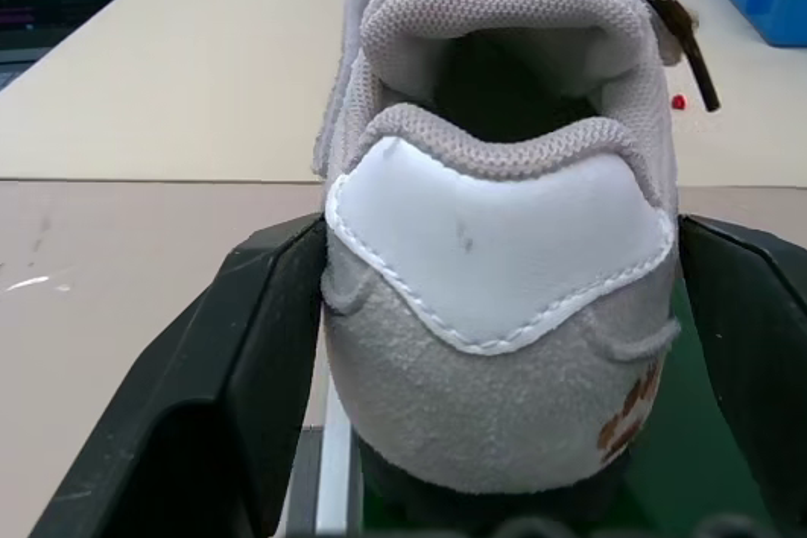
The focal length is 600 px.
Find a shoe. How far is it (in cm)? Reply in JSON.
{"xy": [494, 158], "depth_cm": 7.8}
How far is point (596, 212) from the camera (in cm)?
8.0
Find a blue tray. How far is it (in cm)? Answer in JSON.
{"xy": [798, 0], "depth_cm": 38.9}
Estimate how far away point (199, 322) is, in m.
0.068
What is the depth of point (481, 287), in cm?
8.0
